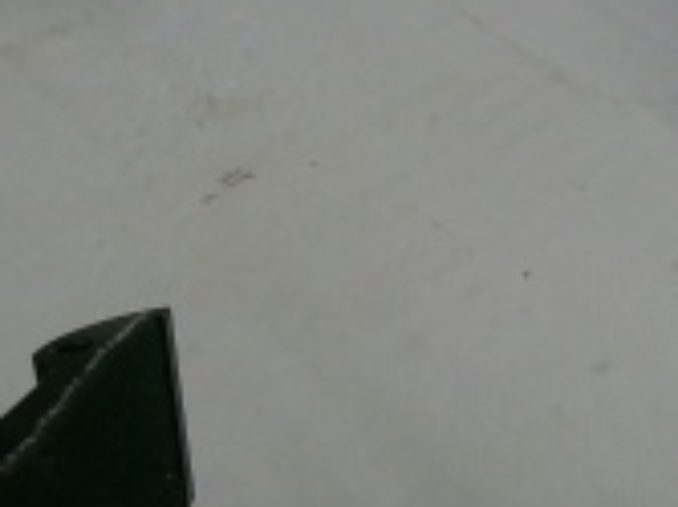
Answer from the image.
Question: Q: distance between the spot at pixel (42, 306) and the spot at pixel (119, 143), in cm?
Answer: 5.9 centimetres

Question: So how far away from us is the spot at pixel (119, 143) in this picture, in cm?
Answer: 25.6 centimetres

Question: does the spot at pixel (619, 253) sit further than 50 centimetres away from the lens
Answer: no

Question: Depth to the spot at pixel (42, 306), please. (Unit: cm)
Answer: 21.7 centimetres

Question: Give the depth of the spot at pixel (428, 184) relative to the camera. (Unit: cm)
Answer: 23.6 centimetres

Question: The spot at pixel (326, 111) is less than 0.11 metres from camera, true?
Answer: no

